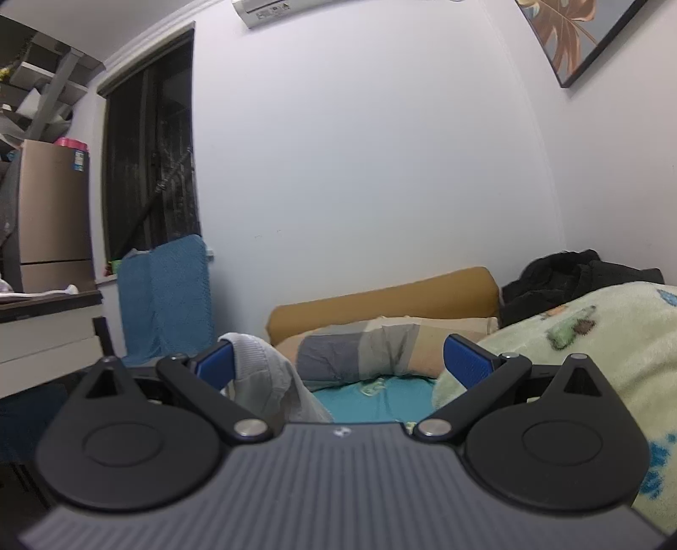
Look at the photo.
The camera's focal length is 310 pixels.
Let me know the depth of the spot at pixel (562, 311). About 37.7 cm
Let me know the depth of the spot at pixel (111, 299). About 146.1 cm
Let me know the depth of the spot at pixel (554, 218). About 100.3 cm
Let me know the depth of the spot at pixel (367, 284). About 116.2 cm
Let me know the depth of the spot at pixel (553, 42). About 62.6 cm
Let me know the depth of the spot at pixel (288, 110). About 119.6 cm
Along the viewing direction, how far away is the spot at pixel (564, 159)? About 87.2 cm
